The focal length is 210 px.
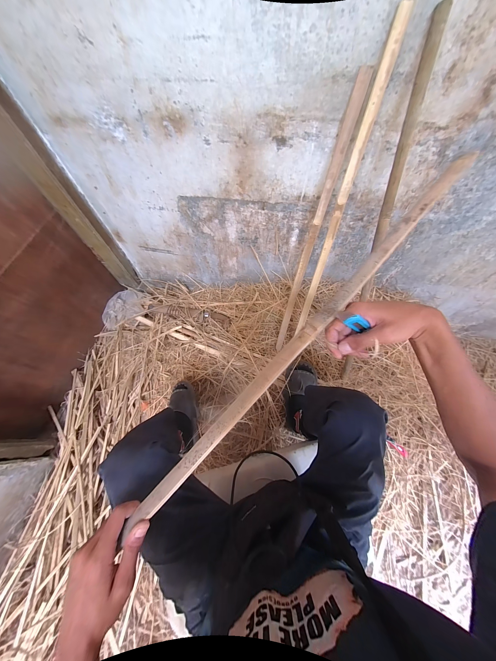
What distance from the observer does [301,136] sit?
1.705ft

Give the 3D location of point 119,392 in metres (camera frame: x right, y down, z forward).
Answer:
(-0.586, 0.281, 0.947)

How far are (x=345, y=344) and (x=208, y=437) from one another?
0.797 ft

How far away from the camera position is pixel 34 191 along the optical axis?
711 mm

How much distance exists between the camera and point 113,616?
9.96 inches

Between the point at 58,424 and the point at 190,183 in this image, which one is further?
the point at 58,424

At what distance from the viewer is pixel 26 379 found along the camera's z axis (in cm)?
78.2

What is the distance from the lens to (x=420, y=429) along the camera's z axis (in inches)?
32.35

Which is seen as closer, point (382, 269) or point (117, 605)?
point (117, 605)

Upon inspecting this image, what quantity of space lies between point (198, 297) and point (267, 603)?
3.329 ft

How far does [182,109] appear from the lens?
1.701 feet

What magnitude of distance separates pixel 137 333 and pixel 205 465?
0.696 metres

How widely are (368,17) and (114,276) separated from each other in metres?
1.201

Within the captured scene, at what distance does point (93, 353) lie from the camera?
1.020m

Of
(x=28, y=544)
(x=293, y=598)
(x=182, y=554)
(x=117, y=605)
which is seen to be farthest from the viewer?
(x=28, y=544)

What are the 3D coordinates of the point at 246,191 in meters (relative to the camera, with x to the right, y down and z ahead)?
(-0.006, -0.445, 0.666)

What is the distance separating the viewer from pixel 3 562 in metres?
0.662

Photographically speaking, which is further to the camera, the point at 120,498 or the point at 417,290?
the point at 417,290

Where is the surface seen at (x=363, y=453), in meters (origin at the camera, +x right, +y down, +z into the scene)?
(0.204, 0.218, 0.369)

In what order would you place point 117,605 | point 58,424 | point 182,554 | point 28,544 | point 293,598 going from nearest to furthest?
point 117,605, point 293,598, point 182,554, point 28,544, point 58,424

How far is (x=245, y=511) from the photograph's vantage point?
1.479 feet

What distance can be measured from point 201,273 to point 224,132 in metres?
0.585

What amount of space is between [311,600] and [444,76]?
0.904m
